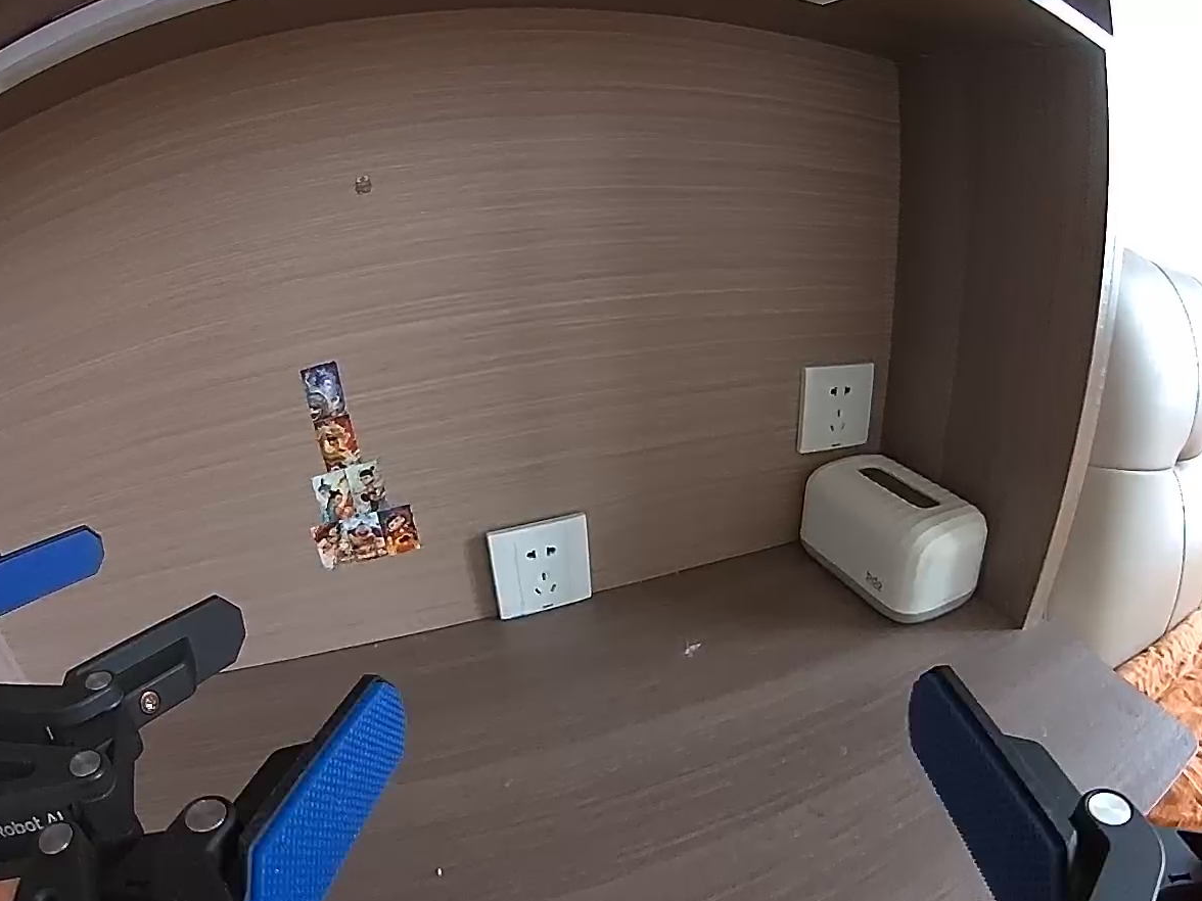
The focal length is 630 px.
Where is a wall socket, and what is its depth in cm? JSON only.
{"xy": [542, 563], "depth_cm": 52.2}
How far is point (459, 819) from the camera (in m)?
0.34
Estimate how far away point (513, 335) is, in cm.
44.3
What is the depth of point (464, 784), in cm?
36.9
